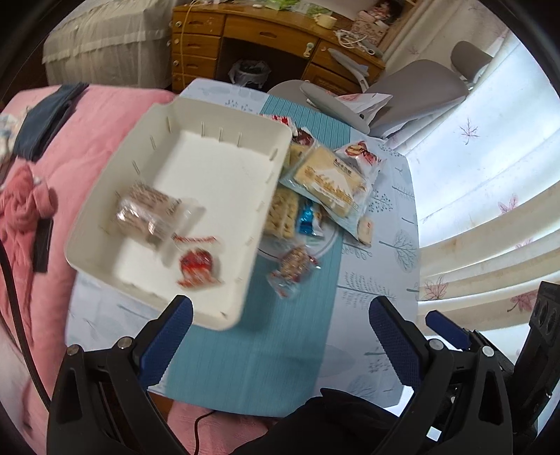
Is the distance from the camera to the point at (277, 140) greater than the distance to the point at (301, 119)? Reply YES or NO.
NO.

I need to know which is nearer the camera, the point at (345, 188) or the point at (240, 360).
The point at (240, 360) is the nearer one.

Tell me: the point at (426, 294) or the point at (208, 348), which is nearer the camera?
The point at (208, 348) sits closer.

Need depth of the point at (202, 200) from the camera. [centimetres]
33.6 centimetres, roughly.

